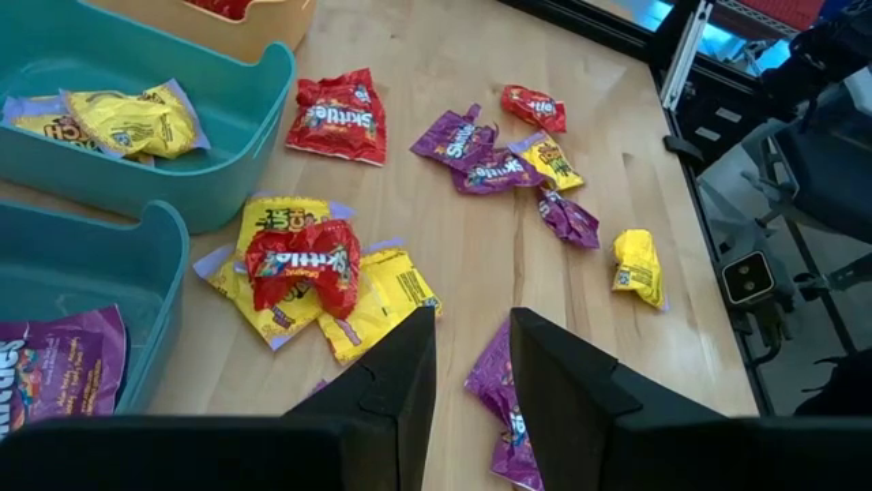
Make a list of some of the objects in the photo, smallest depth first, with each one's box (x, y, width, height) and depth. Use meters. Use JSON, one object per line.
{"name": "purple candy bag", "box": [0, 306, 127, 132], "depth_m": 0.223}
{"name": "teal plastic bin", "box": [0, 202, 189, 211], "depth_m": 0.247}
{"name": "yellow candy bag", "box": [193, 244, 130, 107], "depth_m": 0.270}
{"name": "red Skittles bag", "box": [245, 220, 115, 99], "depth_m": 0.279}
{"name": "yellow candy bag", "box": [3, 95, 151, 70], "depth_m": 0.292}
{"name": "purple candy bag", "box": [465, 319, 79, 172], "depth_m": 0.301}
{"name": "yellow candy bag", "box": [236, 196, 120, 62], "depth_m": 0.308}
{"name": "yellow candy bag", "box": [317, 248, 126, 116], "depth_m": 0.308}
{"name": "yellow candy bag", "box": [61, 79, 150, 79], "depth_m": 0.312}
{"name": "teal plastic bin", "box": [0, 0, 294, 233], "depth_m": 0.319}
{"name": "orange plastic bin", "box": [89, 0, 227, 63], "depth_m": 0.350}
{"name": "red Skittles bag", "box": [286, 68, 101, 98], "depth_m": 0.374}
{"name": "yellow candy bag", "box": [613, 229, 55, 81], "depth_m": 0.385}
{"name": "purple candy bag", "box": [540, 188, 60, 60], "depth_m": 0.404}
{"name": "purple candy bag", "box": [451, 149, 93, 46], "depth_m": 0.412}
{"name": "purple candy bag", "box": [410, 104, 87, 68], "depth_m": 0.419}
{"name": "yellow candy bag", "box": [508, 131, 75, 60], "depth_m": 0.446}
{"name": "red Skittles bag", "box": [501, 85, 66, 47], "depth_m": 0.488}

